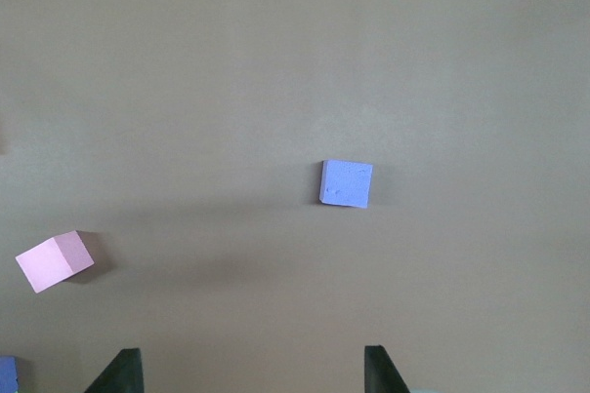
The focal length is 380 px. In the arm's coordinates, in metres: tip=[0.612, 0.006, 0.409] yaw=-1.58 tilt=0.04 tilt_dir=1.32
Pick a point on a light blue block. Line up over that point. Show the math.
Light blue block: pixel (346, 182)
Spot straight below the gripper: (280, 224)
Gap right in the picture ≈ 0.090 m
Gap up in the picture ≈ 0.063 m
Picture right, in the arm's axes = (cos(yaw), sin(yaw)) = (cos(-1.58), sin(-1.58)) = (-0.009, -1.000)
Picture up, in the arm's axes = (-sin(yaw), cos(yaw)) = (1.000, -0.009)
Move = gap right * picture right + gap up * picture up = 0.090 * (-0.009, -1.000) + 0.063 * (1.000, -0.009) = (0.062, -0.091) m
Goal = tip + move = (0.612, 0.006) + (0.062, -0.091) = (0.674, -0.085) m
Length of the move = sqrt(0.062^2 + (-0.091)^2) = 0.110 m
Lined up to begin with (within 0.02 m)? 0.110 >= 0.02, so no
